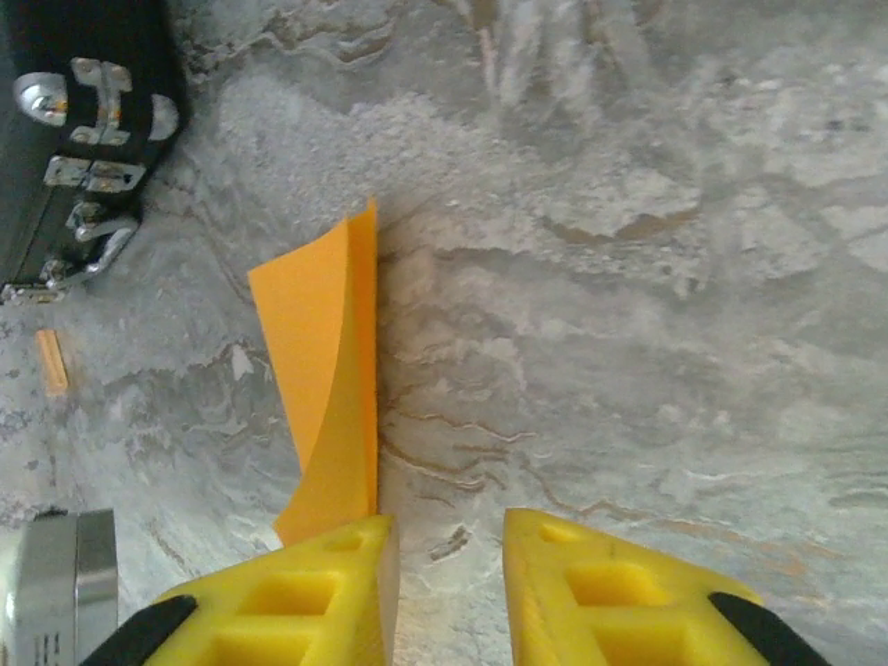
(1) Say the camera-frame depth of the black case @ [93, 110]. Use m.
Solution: 0.240 metres
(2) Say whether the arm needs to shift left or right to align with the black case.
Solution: left
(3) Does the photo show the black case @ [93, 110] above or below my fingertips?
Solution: above
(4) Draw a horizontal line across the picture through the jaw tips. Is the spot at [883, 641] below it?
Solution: yes
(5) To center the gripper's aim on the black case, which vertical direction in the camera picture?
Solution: up
